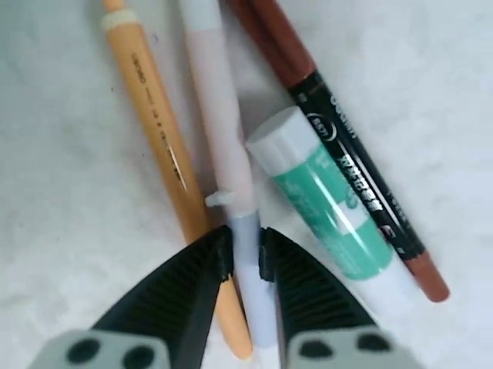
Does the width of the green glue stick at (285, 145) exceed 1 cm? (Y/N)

Y

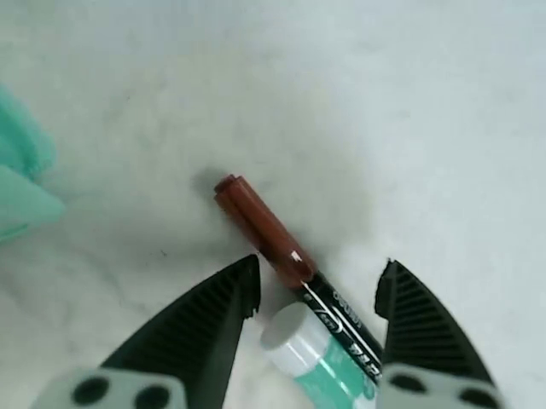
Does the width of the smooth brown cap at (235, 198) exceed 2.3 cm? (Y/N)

N

